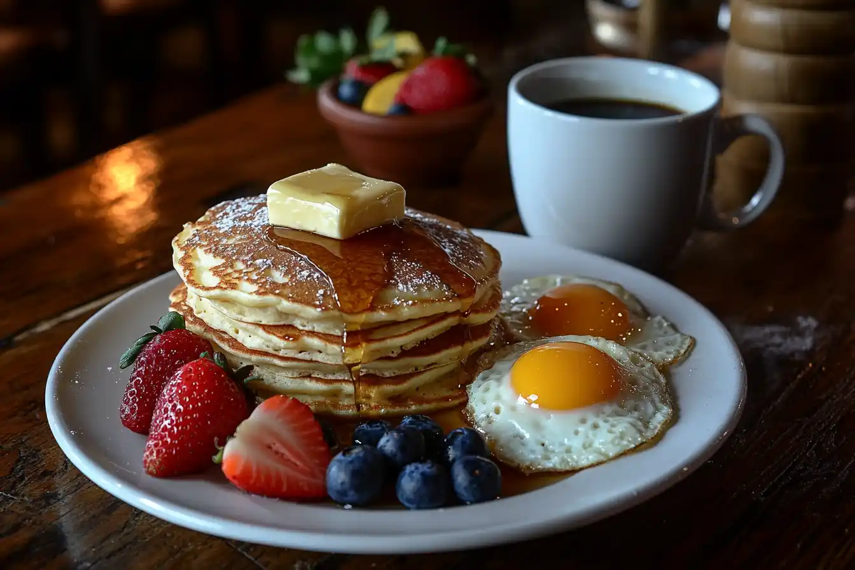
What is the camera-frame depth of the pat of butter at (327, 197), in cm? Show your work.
Edges: (268, 188), (403, 217)
Real span parallel to the image plane ≈ 5.4 cm
Apparent span = sqrt((403 - 268)^2 + (217 - 188)^2) = 138 px
Focal length ≈ 1570 px
Depth = focal length * real span / apparent span = 1570 * 5.4 / 138 = 61.4 cm
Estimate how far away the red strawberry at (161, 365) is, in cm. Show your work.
Edges: (191, 332), (122, 424)
Real span parallel to the image plane ≈ 4.3 cm
Apparent span = sqrt((191 - 122)^2 + (424 - 332)^2) = 115 px
Depth = focal length * real span / apparent span = 1570 * 4.3 / 115 = 58.7 cm
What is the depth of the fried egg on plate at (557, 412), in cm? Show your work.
Edges: (468, 415), (668, 384)
Real span parallel to the image plane ≈ 7.4 cm
Apparent span = sqrt((668 - 468)^2 + (415 - 384)^2) = 202 px
Depth = focal length * real span / apparent span = 1570 * 7.4 / 202 = 57.5 cm
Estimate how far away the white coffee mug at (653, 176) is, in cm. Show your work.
Edges: (509, 163), (785, 163)
Real span parallel to the image plane ≈ 12.4 cm
Apparent span = 785 - 509 = 276 px
Depth = focal length * real span / apparent span = 1570 * 12.4 / 276 = 70.5 cm
